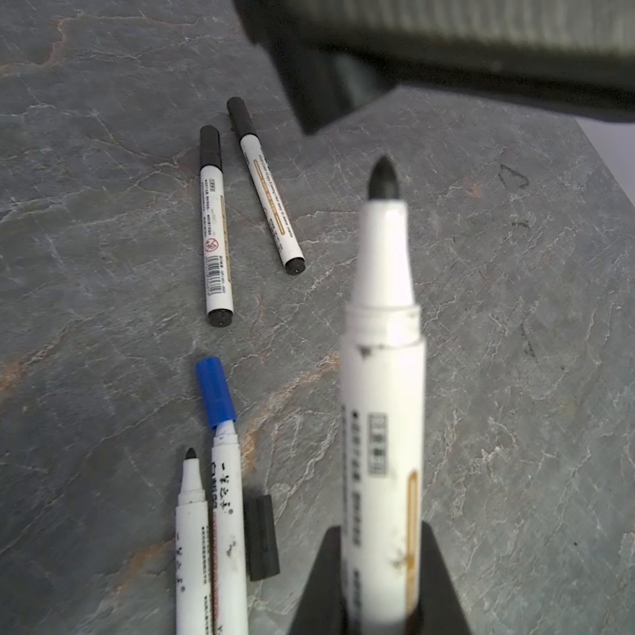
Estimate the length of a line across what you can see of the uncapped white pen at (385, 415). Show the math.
Actual size ≈ 1.2 cm
Edges: (341, 415), (424, 415)
Apparent size = 424 − 341 = 83 px
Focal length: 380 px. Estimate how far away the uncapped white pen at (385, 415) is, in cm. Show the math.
Depth = focal length × actual size ÷ apparent size = 380 × 1.2 ÷ 83 = 5.5 cm
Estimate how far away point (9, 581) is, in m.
0.15
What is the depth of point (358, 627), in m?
0.06
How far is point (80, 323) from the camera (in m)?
0.19
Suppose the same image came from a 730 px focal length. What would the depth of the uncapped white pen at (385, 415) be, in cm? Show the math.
Depth = focal length × actual size ÷ apparent size = 730 × 1.2 ÷ 83 = 10.6 cm
